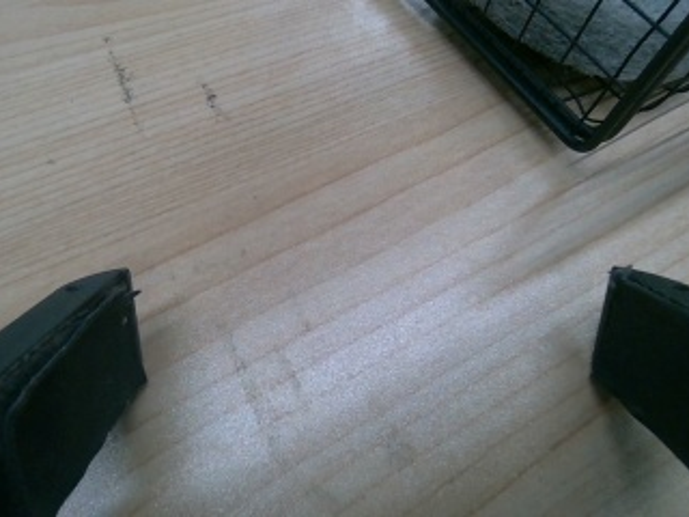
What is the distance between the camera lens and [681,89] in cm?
13.5

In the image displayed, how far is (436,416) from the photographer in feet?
0.311

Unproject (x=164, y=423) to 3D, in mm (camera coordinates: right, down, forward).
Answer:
(-36, 33, 92)

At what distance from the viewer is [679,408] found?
0.073 meters

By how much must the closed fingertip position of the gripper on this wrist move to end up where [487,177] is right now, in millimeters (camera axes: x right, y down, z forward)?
(34, -28, 8)

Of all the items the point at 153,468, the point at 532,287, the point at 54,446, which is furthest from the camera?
the point at 532,287

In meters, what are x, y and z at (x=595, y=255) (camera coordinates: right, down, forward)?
(0.059, -0.001, 0.113)

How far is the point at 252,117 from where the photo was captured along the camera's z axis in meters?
0.128

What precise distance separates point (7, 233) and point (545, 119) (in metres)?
0.137

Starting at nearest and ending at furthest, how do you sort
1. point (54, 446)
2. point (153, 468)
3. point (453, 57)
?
point (54, 446)
point (153, 468)
point (453, 57)

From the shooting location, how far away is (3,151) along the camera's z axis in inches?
4.65

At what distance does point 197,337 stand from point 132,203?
0.040 meters

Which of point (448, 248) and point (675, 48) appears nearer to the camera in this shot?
point (675, 48)

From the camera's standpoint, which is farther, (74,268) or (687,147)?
(687,147)

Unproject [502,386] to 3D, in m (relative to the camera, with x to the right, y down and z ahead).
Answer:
(0.032, 0.026, 0.098)

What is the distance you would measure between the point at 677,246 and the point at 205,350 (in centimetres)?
11.2

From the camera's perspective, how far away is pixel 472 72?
0.455 feet

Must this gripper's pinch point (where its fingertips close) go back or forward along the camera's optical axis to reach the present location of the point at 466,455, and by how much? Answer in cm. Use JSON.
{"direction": "back", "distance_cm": 2.2}

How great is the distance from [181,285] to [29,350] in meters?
0.047

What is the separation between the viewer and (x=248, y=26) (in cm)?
14.4

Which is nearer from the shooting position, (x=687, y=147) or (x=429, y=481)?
(x=429, y=481)

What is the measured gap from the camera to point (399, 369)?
99 mm

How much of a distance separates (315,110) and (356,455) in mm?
89

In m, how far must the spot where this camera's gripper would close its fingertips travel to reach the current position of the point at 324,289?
0.011

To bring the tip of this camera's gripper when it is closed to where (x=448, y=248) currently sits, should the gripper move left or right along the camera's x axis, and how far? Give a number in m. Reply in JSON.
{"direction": "right", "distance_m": 0.022}

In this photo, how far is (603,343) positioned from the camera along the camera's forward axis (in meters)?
0.086

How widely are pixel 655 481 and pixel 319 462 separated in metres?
0.064
